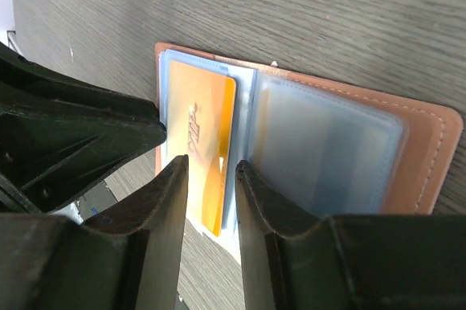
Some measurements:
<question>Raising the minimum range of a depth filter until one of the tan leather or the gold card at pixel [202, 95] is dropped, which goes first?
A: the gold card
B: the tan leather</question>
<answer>B</answer>
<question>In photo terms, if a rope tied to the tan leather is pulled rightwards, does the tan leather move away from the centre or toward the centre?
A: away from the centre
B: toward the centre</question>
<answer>A</answer>
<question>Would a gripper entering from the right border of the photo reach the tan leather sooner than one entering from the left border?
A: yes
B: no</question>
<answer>A</answer>
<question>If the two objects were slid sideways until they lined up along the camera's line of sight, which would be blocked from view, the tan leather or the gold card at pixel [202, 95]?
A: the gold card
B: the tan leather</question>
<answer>A</answer>
